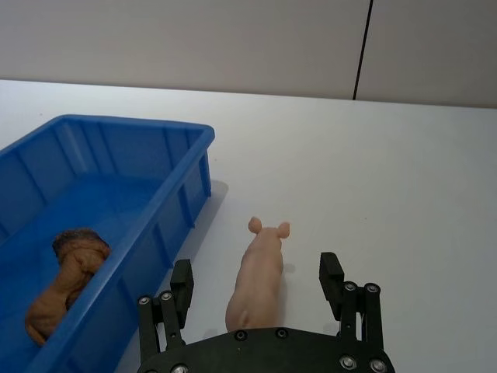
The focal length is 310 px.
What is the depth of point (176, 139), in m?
0.304
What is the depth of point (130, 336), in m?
0.202
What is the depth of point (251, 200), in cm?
31.8
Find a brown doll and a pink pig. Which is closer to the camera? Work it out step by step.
Brown doll: pixel (80, 249), depth ≈ 22.0 cm
Pink pig: pixel (252, 306), depth ≈ 16.8 cm
Compare the depths: 16.8 < 22.0
Answer: pink pig
